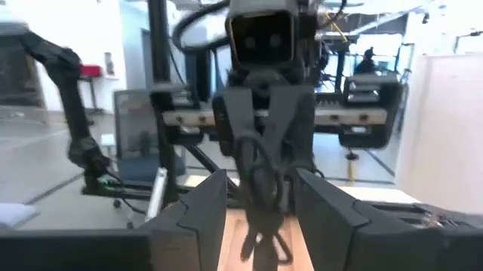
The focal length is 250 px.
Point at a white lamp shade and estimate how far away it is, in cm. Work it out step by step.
Location: (440, 161)
Edge pixels: (439, 56), (439, 206)
Apparent size = 206 − 56 = 150 px
Physical size ≈ 23.9 cm
Depth = focal length × physical size ÷ apparent size = 250 × 23.9 ÷ 150 = 39.8 cm
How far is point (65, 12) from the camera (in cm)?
425.6
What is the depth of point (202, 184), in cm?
8.5
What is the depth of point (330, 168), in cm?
310.2
